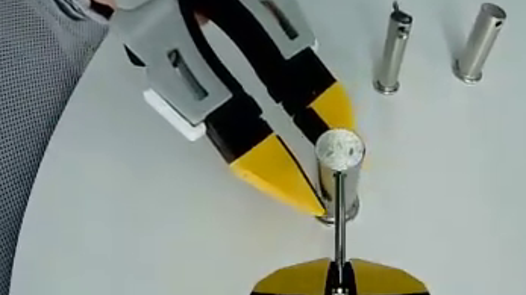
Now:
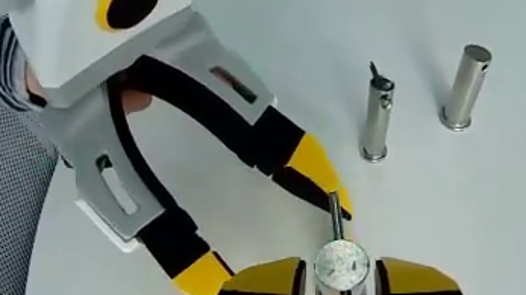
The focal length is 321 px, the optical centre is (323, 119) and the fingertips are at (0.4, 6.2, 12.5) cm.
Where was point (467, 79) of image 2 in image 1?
[482, 34]
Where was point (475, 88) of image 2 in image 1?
[488, 43]
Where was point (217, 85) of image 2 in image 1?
[264, 16]
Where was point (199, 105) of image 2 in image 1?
[244, 32]
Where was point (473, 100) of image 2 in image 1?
[485, 55]
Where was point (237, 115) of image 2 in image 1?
[275, 48]
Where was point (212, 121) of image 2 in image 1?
[252, 51]
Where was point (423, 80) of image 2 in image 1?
[443, 34]
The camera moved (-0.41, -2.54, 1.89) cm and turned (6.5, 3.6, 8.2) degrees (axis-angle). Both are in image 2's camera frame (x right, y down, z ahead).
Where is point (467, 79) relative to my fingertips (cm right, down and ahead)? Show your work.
Same point in image 1: (482, 34)
Lens distortion: too large to triangulate
Depth by eye ≈ 19.7 cm
Right of the camera ≈ 9.6 cm
Down from the camera ≈ -2.7 cm
Offset = (right, down, depth) - fingertips = (9.6, -2.7, 19.7) - (0.4, 6.2, 12.5) = (9.2, -8.9, 7.2) cm
Between the fingers? no
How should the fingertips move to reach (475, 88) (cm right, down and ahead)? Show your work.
Same point in image 1: (488, 43)
Lens distortion: too large to triangulate
Depth by eye ≈ 20.0 cm
Right of the camera ≈ 10.3 cm
Down from the camera ≈ -2.1 cm
Offset = (right, down, depth) - fingertips = (10.3, -2.1, 20.0) - (0.4, 6.2, 12.5) = (9.9, -8.3, 7.5) cm
Between the fingers? no
